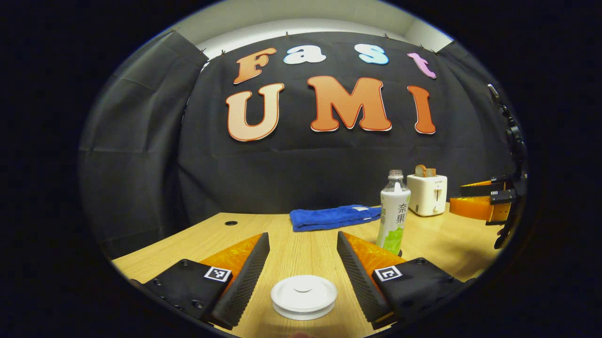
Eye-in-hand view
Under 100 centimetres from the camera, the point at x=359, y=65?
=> Yes.
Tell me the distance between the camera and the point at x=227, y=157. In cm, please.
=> 71.6
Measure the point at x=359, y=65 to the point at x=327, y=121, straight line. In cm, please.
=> 46.7
